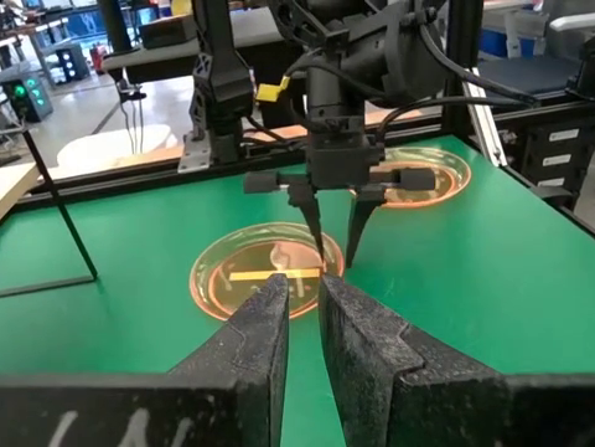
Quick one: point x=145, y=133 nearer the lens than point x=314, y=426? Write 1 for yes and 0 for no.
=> 0
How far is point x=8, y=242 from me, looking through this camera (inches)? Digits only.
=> 20.9
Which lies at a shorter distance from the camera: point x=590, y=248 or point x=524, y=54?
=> point x=590, y=248
